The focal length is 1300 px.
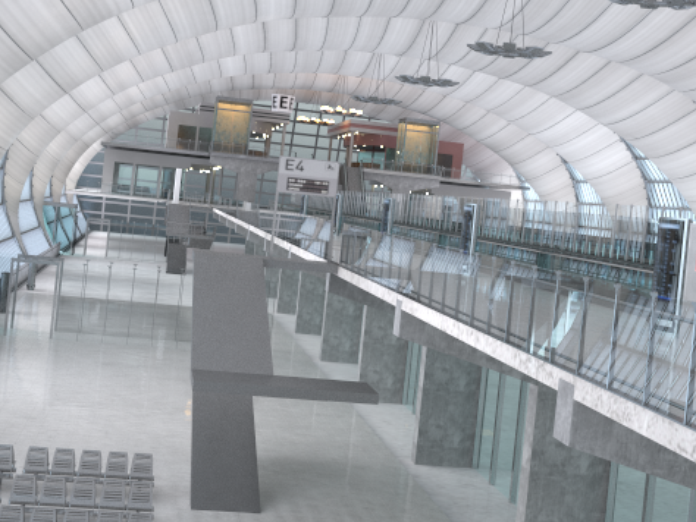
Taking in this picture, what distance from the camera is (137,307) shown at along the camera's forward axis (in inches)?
2063

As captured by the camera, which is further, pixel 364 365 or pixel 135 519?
pixel 364 365

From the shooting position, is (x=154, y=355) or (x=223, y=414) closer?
(x=223, y=414)

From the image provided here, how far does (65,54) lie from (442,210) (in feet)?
75.6

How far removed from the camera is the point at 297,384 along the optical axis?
2577 centimetres

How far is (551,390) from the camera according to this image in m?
24.4

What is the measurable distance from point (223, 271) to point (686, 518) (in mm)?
13544

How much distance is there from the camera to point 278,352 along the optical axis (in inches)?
2156

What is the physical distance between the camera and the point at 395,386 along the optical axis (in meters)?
44.4

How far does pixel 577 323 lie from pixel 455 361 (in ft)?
67.0

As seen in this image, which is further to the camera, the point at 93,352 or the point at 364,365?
the point at 93,352

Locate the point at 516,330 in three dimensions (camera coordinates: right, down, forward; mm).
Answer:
(2112, 872, 16325)

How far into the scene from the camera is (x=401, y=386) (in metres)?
44.4

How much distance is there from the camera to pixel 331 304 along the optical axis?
54.0 m

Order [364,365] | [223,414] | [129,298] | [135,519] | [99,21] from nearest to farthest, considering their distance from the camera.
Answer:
[135,519], [223,414], [364,365], [99,21], [129,298]

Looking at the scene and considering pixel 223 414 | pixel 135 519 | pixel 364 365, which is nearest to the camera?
pixel 135 519

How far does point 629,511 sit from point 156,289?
104 feet

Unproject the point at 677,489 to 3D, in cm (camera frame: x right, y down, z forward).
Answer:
(547, 378, 2158)

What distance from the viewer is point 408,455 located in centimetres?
3554

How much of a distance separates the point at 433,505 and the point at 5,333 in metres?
27.2

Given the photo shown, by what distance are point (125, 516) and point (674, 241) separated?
11491 millimetres

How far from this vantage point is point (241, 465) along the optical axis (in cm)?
2880

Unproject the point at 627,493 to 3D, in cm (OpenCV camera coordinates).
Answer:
(510, 423, 2375)
